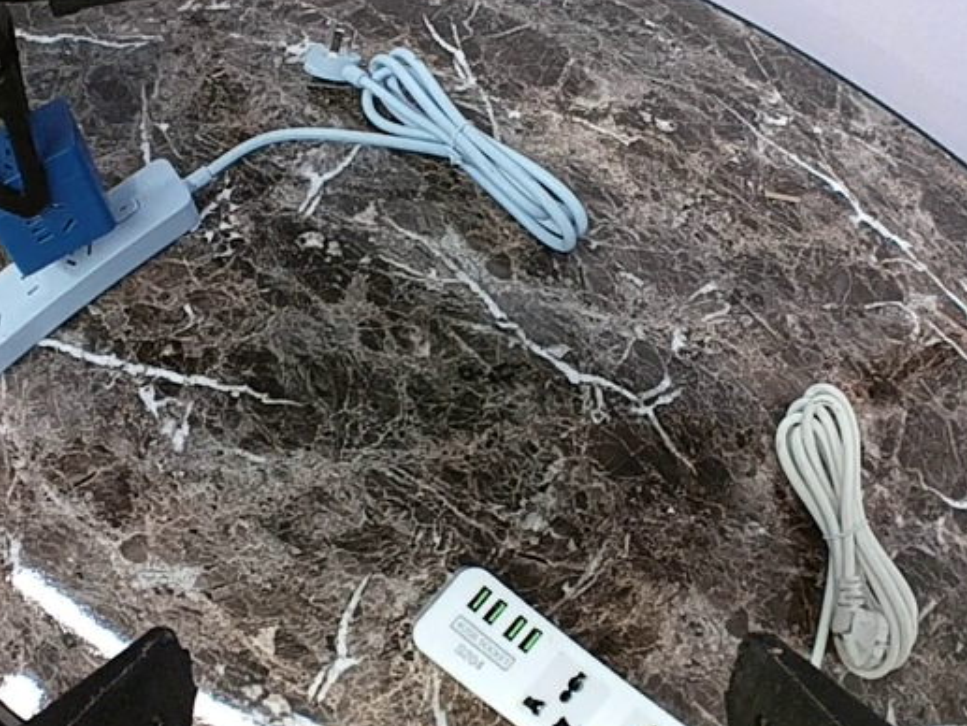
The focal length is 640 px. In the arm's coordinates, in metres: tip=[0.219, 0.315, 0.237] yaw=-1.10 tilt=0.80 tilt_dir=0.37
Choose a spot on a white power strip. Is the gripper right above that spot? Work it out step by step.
White power strip: pixel (481, 631)
Going straight down, the gripper lands at: (417, 609)
Offset right in the image: about 0.029 m
Offset up in the image: about -0.009 m
Image right, in the arm's axes = (cos(yaw), sin(yaw)) = (cos(-1.10), sin(-1.10)) = (0.454, -0.891)
Image up, in the arm's axes = (-sin(yaw), cos(yaw)) = (0.891, 0.454)
Move = offset right * image right + offset up * image up = 0.029 * (0.454, -0.891) + (-0.009) * (0.891, 0.454) = (0.005, -0.030) m
Goal = tip + move = (0.219, 0.315) + (0.005, -0.030) = (0.224, 0.285) m
Distance to move = sqrt(0.005^2 + (-0.030)^2) = 0.030 m
Lined up (within 0.02 m)? 0.030 >= 0.02, so no
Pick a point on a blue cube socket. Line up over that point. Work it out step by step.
Blue cube socket: pixel (77, 217)
Going straight down, the gripper lands at: (417, 609)
Offset right in the image: about -0.180 m
Offset up in the image: about 0.177 m
Image right, in the arm's axes = (cos(yaw), sin(yaw)) = (cos(-1.10), sin(-1.10)) = (0.454, -0.891)
Image up, in the arm's axes = (-sin(yaw), cos(yaw)) = (0.891, 0.454)
Move = offset right * image right + offset up * image up = -0.180 * (0.454, -0.891) + 0.177 * (0.891, 0.454) = (0.076, 0.241) m
Goal = tip + move = (0.219, 0.315) + (0.076, 0.241) = (0.295, 0.556) m
Distance to move = sqrt(0.076^2 + 0.241^2) = 0.253 m
Lined up already (within 0.02 m)? 0.253 >= 0.02, so no
